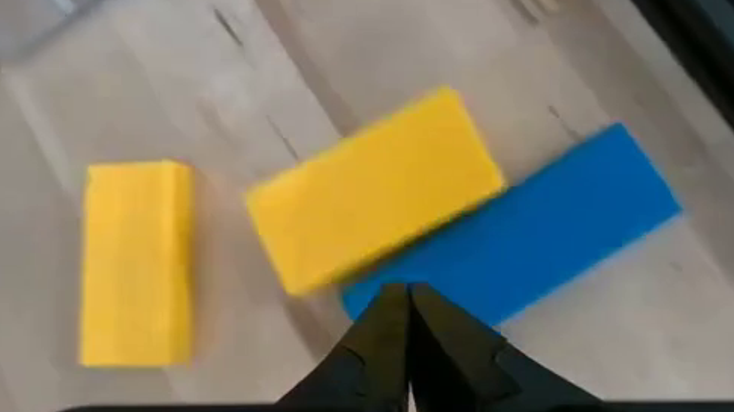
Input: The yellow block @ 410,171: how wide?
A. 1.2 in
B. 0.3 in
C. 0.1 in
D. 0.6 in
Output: A
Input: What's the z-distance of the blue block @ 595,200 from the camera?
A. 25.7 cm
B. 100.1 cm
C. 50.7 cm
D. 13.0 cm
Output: D
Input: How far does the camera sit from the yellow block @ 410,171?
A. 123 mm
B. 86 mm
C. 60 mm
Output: A
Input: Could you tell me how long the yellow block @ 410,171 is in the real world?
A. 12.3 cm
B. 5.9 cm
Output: B
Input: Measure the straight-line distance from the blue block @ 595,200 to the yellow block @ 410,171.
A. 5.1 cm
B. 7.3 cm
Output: A
